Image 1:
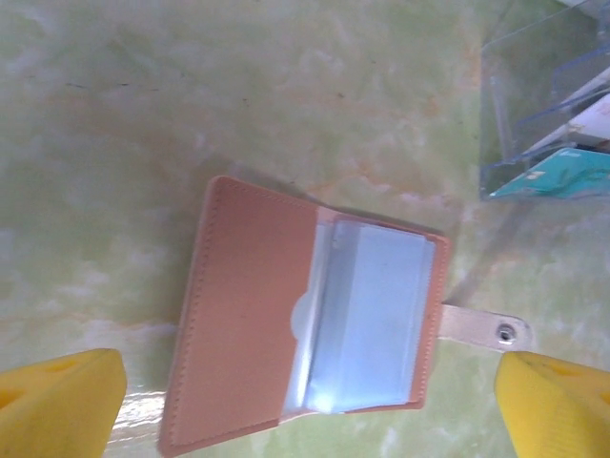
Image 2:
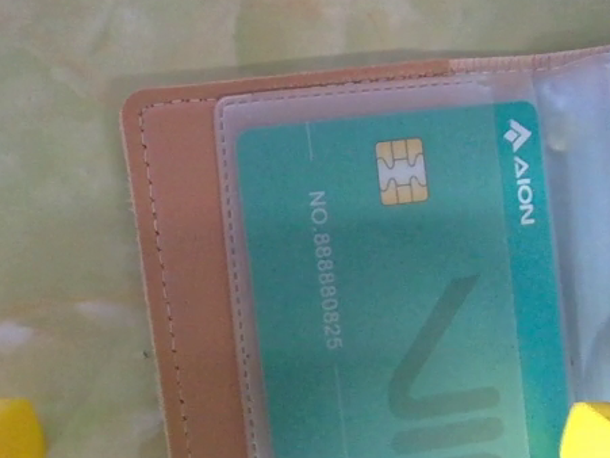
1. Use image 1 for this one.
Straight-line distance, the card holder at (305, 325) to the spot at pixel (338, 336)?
0.018 metres
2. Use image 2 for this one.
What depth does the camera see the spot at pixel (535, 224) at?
0.096 metres
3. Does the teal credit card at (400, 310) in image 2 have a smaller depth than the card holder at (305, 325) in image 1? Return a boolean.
true
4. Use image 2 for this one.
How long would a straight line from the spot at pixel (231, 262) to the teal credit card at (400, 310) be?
0.030 metres
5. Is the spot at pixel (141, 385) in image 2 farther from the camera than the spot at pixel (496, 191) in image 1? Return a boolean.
false
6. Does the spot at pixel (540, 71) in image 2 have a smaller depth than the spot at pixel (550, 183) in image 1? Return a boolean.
true
